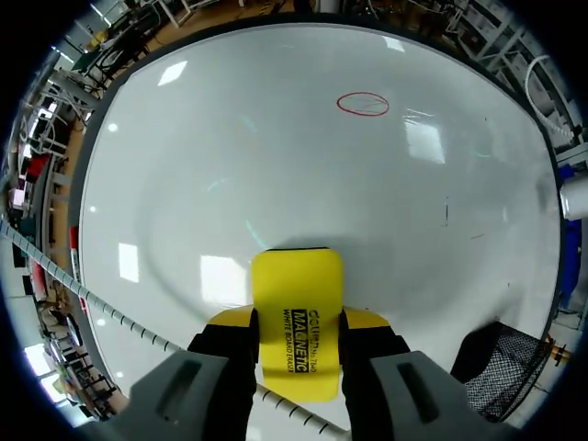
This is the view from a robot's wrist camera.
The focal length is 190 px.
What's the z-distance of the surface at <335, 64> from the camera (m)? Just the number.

0.134

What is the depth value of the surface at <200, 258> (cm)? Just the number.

12.9

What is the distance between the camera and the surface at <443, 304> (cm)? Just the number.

11.5

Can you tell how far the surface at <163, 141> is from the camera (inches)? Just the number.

5.5

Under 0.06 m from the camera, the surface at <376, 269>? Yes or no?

no

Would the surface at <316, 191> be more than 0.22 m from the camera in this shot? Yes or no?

no

